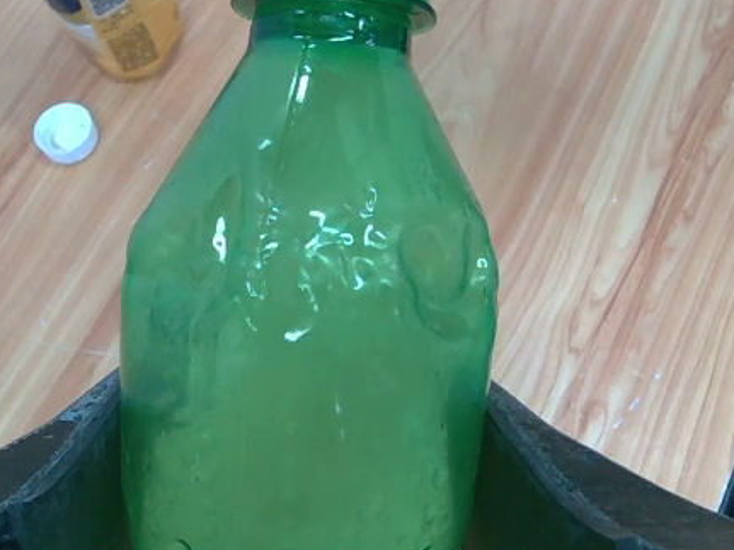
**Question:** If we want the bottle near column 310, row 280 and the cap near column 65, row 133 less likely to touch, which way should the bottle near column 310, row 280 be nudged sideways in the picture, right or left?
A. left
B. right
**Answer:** B.

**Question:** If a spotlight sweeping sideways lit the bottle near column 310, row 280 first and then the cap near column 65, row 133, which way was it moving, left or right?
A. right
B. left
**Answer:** B.

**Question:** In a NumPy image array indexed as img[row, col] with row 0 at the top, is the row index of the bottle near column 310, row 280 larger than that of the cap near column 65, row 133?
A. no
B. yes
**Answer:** B.

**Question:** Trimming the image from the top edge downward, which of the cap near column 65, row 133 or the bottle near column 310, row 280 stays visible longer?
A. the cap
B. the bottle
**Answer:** B.

